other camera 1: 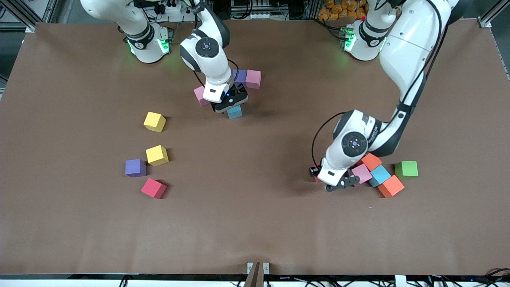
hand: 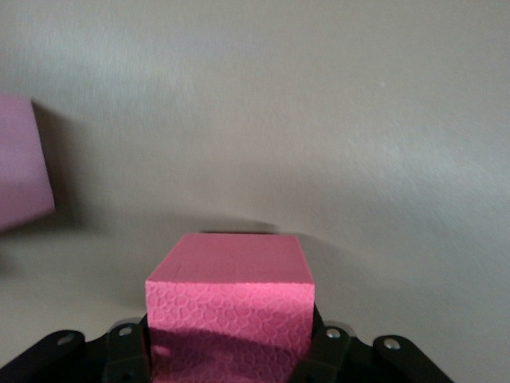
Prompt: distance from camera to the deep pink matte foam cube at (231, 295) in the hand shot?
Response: 108 mm

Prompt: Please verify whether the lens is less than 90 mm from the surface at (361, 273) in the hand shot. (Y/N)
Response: N

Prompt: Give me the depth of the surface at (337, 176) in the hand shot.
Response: 178 mm

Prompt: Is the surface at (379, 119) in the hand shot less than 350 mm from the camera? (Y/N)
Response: Y

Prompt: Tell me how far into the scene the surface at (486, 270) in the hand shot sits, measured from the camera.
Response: 189 mm

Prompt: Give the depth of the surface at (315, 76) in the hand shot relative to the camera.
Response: 168 mm

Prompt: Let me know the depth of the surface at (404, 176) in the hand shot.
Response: 178 mm

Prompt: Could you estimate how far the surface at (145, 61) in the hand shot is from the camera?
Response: 166 mm

